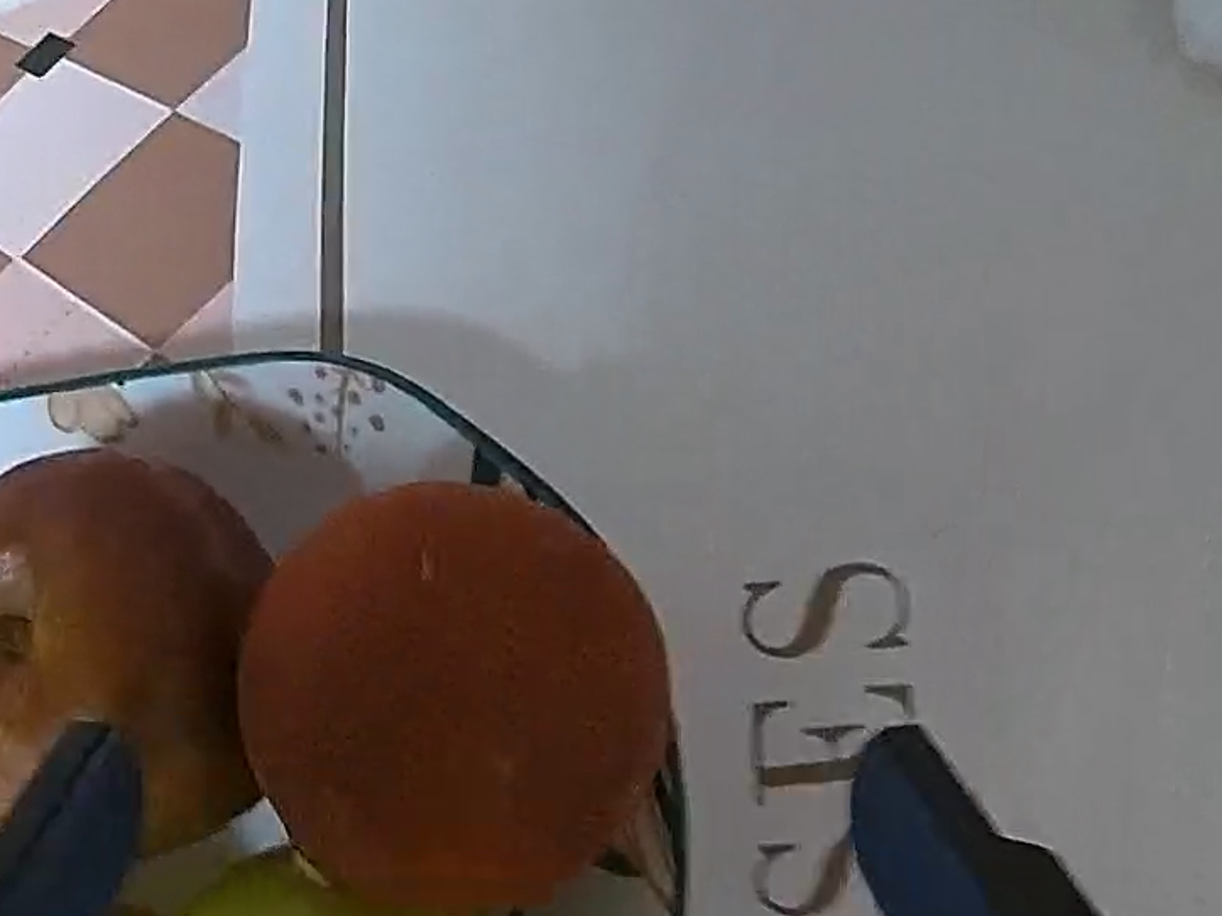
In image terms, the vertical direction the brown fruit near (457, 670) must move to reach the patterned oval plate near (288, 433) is up.
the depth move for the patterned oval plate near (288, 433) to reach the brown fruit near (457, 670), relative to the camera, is closer
